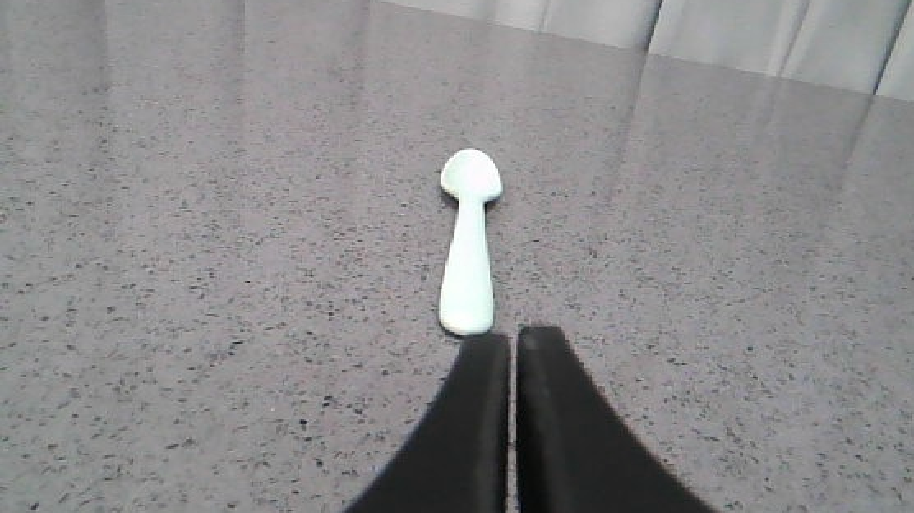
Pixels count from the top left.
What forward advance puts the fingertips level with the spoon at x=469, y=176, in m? 0.292 m
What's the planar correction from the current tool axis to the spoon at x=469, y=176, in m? left 0.014 m, then down 0.082 m
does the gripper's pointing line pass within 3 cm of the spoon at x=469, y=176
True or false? false
